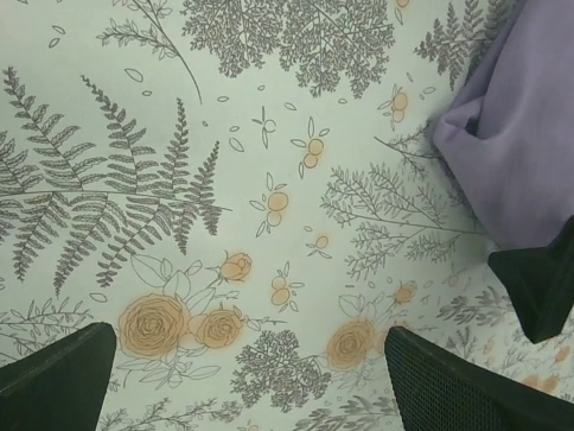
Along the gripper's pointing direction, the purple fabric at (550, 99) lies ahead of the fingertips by 19.8 cm.
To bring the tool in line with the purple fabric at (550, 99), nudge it right.
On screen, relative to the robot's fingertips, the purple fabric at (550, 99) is higher.
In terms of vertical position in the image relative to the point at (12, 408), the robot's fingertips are further up.
